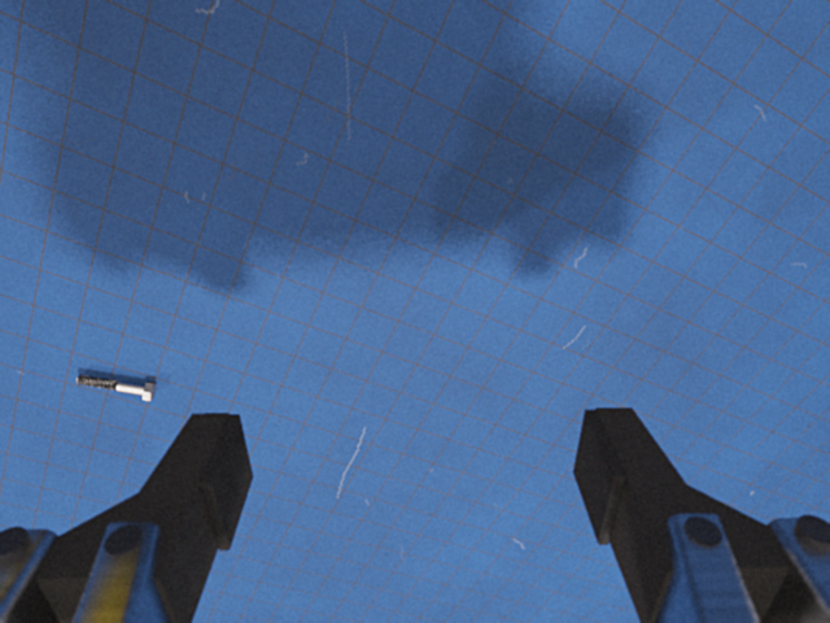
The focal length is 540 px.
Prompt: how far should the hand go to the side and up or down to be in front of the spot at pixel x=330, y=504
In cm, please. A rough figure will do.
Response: Move 3 centimetres left and 7 centimetres down.

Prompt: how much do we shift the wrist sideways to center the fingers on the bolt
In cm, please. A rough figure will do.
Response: 8 centimetres left or so.

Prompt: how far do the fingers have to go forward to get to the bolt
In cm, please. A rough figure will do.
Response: 4 centimetres forward.

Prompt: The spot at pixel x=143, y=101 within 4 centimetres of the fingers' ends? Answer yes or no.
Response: No

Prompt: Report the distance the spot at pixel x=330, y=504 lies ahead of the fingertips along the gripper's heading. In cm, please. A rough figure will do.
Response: 5 centimetres ahead.

